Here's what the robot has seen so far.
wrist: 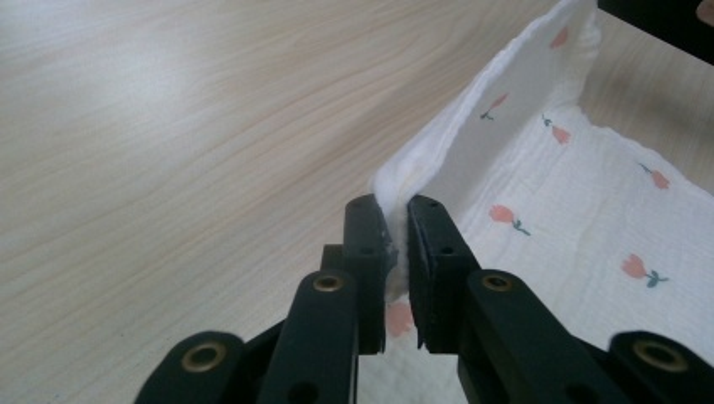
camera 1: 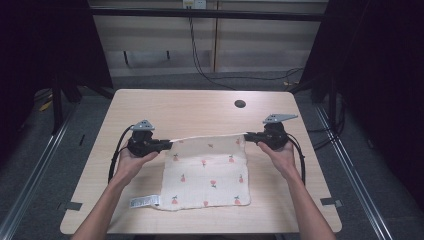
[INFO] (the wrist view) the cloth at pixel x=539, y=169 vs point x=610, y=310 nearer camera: point x=610, y=310
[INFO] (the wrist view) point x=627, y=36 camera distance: 16.3 inches
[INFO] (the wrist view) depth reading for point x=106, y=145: 7.8 inches
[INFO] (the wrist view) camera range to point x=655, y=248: 9.0 inches
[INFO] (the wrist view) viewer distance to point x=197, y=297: 6.3 inches
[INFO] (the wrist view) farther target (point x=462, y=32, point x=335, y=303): point x=462, y=32
